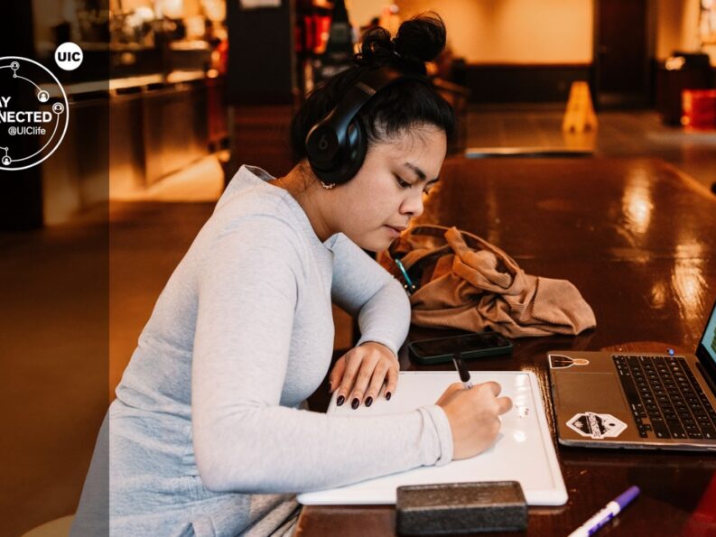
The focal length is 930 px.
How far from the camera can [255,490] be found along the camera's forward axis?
1.03 meters

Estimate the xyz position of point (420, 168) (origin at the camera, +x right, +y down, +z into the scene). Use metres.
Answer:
(0.08, -0.14, 1.26)

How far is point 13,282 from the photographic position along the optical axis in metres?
5.11

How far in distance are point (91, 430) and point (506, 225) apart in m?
1.54

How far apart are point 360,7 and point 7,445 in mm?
12248

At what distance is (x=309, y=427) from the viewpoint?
1036 mm

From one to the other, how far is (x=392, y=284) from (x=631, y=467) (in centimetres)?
75

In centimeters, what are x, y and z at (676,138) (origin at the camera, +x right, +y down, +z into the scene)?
(411, -168, 1182)

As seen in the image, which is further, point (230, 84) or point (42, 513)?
point (230, 84)

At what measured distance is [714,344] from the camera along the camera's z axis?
4.47 ft

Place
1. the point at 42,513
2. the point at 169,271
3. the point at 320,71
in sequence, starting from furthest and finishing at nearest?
the point at 320,71 → the point at 169,271 → the point at 42,513

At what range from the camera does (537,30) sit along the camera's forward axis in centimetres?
1799

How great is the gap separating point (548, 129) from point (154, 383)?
1260cm

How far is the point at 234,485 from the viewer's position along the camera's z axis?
3.32ft

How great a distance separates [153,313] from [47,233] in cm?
546

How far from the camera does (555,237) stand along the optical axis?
2577mm

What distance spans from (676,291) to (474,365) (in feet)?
2.26

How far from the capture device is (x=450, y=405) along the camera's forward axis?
1129 mm

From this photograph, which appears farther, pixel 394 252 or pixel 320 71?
pixel 320 71

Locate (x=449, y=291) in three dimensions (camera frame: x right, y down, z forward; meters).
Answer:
(0.18, 0.04, 1.80)

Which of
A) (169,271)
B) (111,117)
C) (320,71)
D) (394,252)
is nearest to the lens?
(394,252)

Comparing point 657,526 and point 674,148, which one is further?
point 674,148

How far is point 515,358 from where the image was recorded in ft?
5.03
